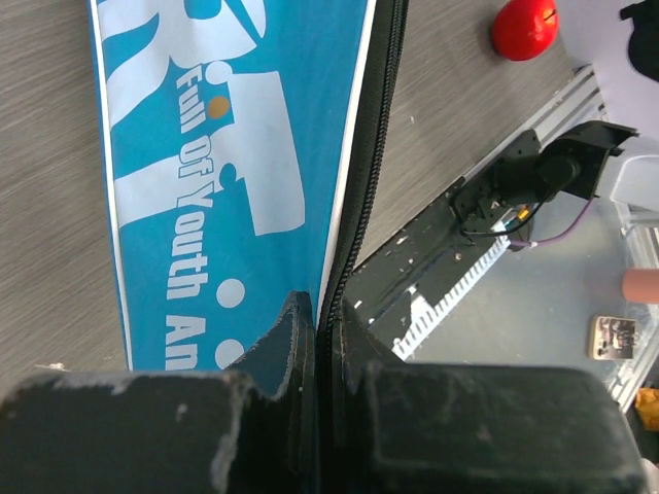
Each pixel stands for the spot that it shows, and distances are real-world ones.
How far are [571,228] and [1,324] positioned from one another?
2.375ft

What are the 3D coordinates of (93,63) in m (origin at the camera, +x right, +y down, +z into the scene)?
(-0.181, -0.142, 0.305)

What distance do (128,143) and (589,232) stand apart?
2.336 feet

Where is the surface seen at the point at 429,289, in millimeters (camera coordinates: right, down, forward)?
(121, 49, 492)

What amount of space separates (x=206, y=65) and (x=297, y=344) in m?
0.19

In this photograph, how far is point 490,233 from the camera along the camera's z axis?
53.6 cm

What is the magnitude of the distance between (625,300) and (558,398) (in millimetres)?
895

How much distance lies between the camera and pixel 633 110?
66.4 cm

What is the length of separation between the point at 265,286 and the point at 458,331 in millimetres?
406

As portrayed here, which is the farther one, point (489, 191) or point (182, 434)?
point (489, 191)

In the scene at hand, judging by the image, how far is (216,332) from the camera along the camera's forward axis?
0.18 metres

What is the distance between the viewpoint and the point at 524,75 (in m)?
0.58

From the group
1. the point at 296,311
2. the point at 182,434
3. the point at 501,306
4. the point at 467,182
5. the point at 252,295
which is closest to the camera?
the point at 182,434

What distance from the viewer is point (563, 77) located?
0.63m

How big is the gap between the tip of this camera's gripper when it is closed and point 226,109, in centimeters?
12.1

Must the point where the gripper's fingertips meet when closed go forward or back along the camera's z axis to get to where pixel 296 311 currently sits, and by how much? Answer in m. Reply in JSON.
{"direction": "back", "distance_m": 0.031}

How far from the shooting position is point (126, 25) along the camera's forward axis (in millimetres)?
259

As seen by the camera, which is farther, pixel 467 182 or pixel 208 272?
pixel 467 182

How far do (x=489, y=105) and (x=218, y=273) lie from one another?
48.9 cm

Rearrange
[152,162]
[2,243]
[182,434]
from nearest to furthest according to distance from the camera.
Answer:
[182,434]
[152,162]
[2,243]

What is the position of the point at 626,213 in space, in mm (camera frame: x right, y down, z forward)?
(551, -67, 743)

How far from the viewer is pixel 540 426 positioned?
31 millimetres

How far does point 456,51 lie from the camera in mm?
509

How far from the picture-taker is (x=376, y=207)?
451 millimetres

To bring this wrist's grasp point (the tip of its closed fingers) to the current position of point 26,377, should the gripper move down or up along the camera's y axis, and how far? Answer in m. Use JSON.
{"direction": "down", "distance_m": 0.076}

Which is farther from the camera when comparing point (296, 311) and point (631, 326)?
point (631, 326)

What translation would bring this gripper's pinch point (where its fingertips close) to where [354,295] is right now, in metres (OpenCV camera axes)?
(0.029, 0.032, 0.289)
